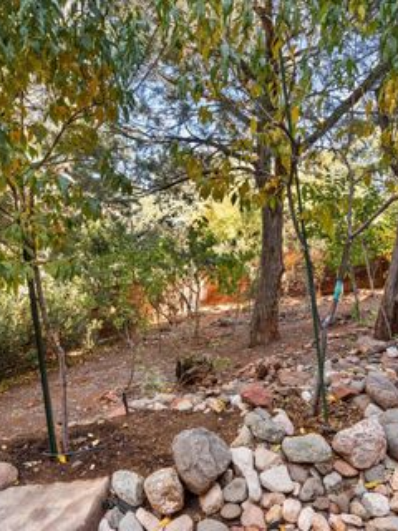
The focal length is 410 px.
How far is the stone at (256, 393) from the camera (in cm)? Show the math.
Opposite edges: (240, 395), (272, 395)
Physical span ≈ 16.2 cm
Span in the image = 272 − 240 = 32 px
Depth = focal length × physical span ÷ span in the image = 410 × 16.2 ÷ 32 = 207.6 cm
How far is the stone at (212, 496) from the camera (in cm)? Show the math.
Opposite edges: (214, 483), (214, 513)
Physical span ≈ 11.6 cm
Span in the image = 513 − 483 = 30 px
Depth = focal length × physical span ÷ span in the image = 410 × 11.6 ÷ 30 = 158.5 cm
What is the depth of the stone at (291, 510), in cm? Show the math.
Opposite edges: (291, 497), (291, 523)
Physical span ≈ 9.5 cm
Span in the image = 523 − 497 = 26 px
Depth = focal length × physical span ÷ span in the image = 410 × 9.5 ÷ 26 = 149.8 cm
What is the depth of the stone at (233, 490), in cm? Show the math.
Opposite edges: (235, 477), (235, 503)
Physical span ≈ 9.9 cm
Span in the image = 503 − 477 = 26 px
Depth = focal length × physical span ÷ span in the image = 410 × 9.9 ÷ 26 = 156.1 cm
